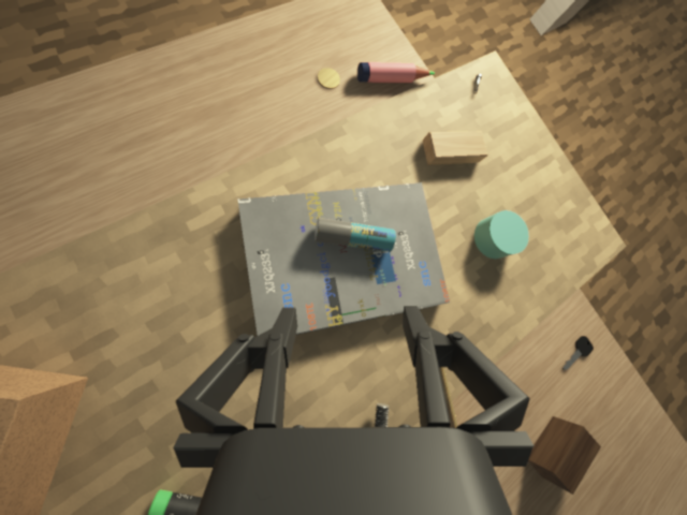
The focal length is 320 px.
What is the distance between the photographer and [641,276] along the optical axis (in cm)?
129.3

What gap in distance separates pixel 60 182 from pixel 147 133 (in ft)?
0.26

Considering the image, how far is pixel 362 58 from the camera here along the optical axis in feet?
1.18

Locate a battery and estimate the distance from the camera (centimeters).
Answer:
(354, 235), 27.3 centimeters

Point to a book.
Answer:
[339,269]

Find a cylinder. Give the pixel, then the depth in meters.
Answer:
(501,235), 0.325 meters

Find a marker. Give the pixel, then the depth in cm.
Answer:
(390, 72), 34.3 cm

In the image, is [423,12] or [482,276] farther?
[423,12]

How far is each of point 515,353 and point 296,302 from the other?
0.24 m

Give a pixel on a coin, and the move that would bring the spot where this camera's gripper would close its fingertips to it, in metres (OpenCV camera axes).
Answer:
[329, 78], offset (-0.019, -0.225, 0.163)

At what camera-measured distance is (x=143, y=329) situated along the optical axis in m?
0.26

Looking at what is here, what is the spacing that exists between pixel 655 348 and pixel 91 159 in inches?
70.18

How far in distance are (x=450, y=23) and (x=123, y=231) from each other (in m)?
1.54

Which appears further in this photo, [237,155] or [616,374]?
[616,374]

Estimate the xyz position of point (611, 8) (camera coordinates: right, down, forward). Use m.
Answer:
(1.342, -1.250, 1.589)

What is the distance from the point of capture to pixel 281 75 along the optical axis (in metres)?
0.33

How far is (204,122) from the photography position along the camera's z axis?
11.88 inches

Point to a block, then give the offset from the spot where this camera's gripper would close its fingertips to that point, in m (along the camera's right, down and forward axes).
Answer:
(454, 147), offset (0.116, -0.152, 0.164)

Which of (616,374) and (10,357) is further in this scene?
(616,374)

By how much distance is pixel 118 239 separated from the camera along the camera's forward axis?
10.42 inches

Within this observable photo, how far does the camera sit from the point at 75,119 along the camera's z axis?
275 mm

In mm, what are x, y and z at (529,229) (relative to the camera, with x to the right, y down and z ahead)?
(216, -33, 367)

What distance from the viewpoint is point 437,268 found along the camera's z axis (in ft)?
1.01
